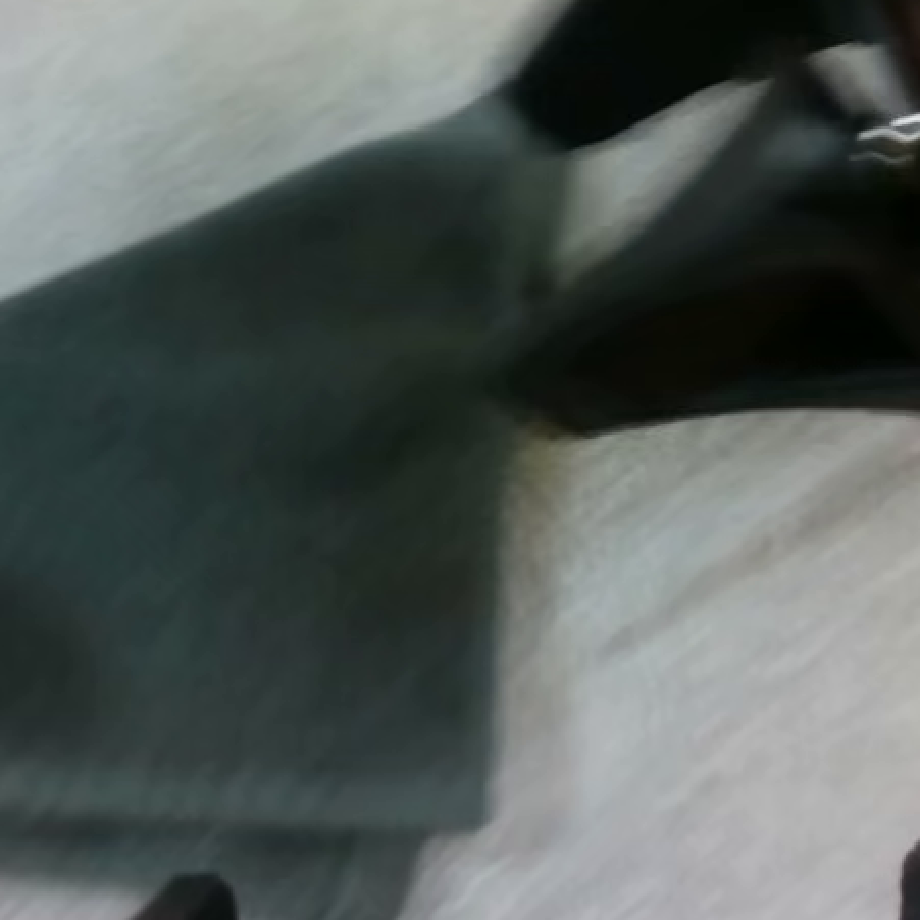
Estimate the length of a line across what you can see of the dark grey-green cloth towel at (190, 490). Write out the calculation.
Real span: about 17.0 cm
Endpoints: (185, 831), (195, 223)
Apparent span = sqrt((195 - 185)^2 + (831 - 223)^2) = 608 px
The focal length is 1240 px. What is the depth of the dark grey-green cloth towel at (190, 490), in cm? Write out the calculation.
Distance = focal length * real span / apparent span = 1240 * 17.0 / 608 = 34.7 cm
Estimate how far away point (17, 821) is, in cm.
29.3
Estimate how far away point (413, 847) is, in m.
0.313
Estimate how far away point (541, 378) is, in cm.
20.3
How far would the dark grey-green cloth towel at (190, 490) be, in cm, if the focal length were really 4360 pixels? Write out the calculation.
Distance = focal length * real span / apparent span = 4360 * 17.0 / 608 = 121.9 cm
